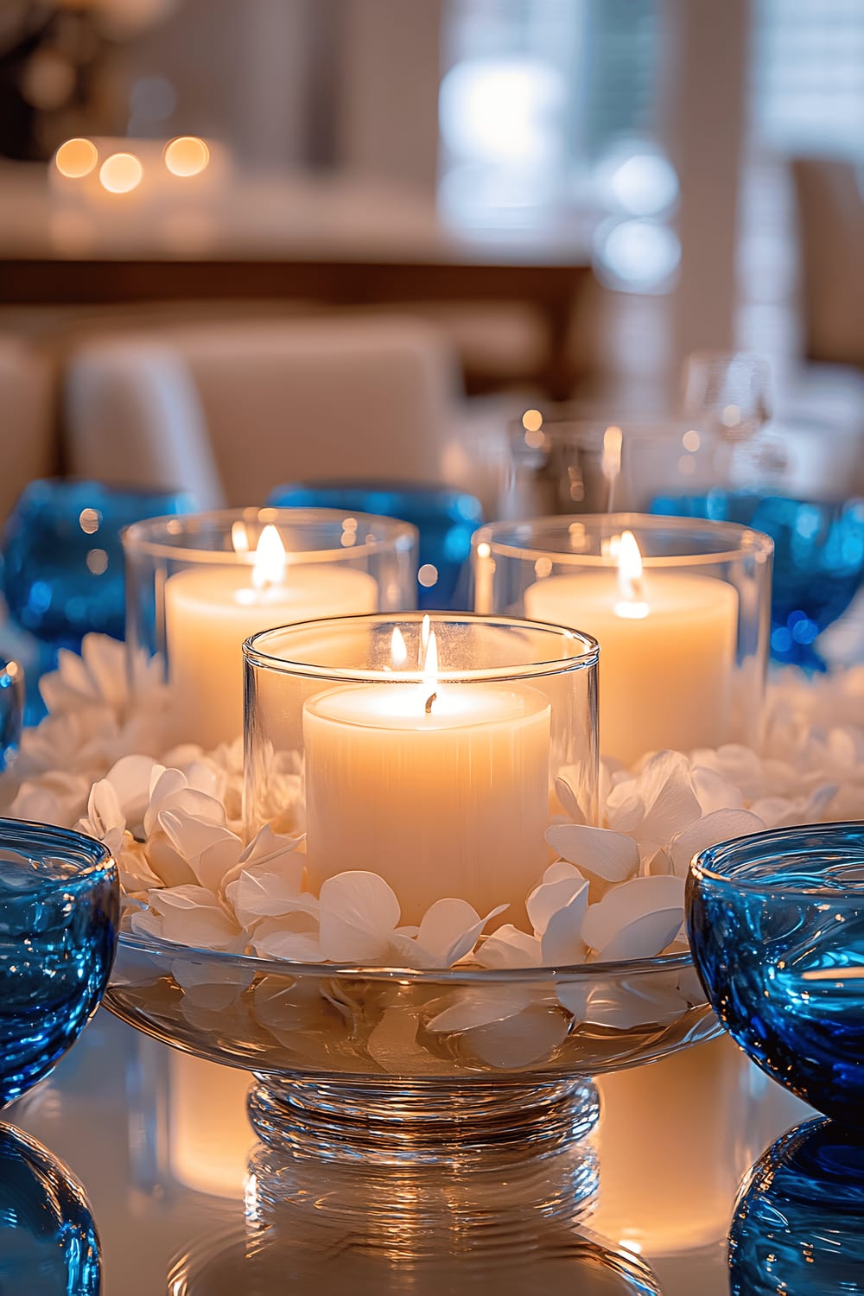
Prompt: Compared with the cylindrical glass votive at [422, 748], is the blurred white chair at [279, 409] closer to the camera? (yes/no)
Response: no

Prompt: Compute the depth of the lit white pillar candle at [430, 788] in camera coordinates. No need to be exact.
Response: 0.9 m

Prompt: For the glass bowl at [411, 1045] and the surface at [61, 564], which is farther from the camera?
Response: the surface at [61, 564]

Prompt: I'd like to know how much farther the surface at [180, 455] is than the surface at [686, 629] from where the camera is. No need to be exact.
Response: 1.5 m

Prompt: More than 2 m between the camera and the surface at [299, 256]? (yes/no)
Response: yes

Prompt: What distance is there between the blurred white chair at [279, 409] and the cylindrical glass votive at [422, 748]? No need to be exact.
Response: 2.0 m

